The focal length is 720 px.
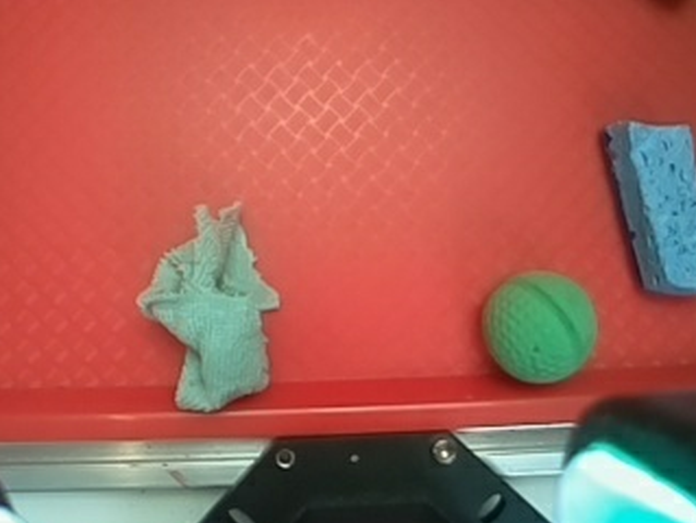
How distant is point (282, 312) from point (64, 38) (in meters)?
0.148

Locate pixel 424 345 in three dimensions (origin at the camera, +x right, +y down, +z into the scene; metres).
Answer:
(0.031, 0.034, 0.299)

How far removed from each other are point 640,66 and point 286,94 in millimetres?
151

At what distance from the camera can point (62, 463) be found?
0.290 meters

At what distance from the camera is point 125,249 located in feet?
0.959

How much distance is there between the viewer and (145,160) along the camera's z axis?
0.295 meters

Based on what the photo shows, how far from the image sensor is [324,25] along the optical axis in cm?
30.2

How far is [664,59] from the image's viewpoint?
309 mm

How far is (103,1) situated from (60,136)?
0.061 m

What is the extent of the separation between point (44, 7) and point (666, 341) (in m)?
0.298

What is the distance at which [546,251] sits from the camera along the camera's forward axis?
0.996 ft

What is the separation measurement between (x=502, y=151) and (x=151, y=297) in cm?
15.7

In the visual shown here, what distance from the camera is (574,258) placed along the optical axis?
11.97 inches

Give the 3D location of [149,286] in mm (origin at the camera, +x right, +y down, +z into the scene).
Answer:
(-81, 10, 291)

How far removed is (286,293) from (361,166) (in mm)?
61

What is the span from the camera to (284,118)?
300mm

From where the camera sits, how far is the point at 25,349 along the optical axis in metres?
0.287

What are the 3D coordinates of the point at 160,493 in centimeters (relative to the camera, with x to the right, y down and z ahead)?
(-7.7, 9.6, 29.4)
